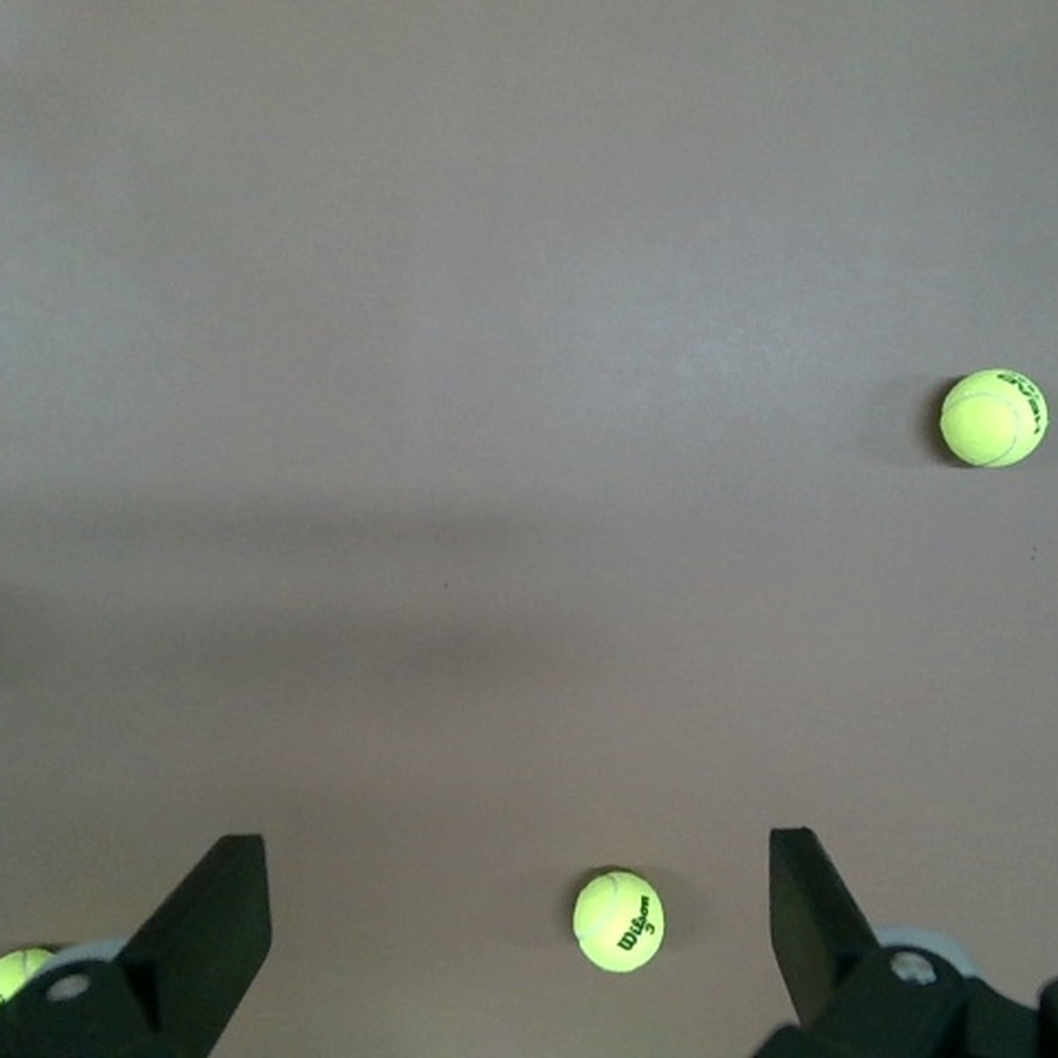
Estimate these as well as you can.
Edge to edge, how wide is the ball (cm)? Approximately 6.9 cm.
